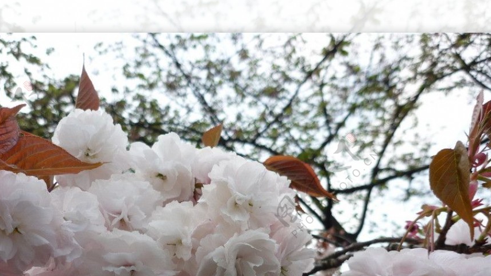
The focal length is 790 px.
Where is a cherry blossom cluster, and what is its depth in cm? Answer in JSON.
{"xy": [119, 256], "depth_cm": 41.6}
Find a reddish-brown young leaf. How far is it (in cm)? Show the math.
Location: (42, 158)
Endpoints: (4, 152), (99, 166)
Size in pixels = sqrt((99 - 4)^2 + (166 - 152)^2) = 96 px
Physical size ≈ 5.2 cm
Depth = focal length * physical size / size in pixels = 790 * 5.2 / 96 = 42.8 cm
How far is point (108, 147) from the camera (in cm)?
46.6
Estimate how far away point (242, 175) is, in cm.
43.9
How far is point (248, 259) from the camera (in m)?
0.427
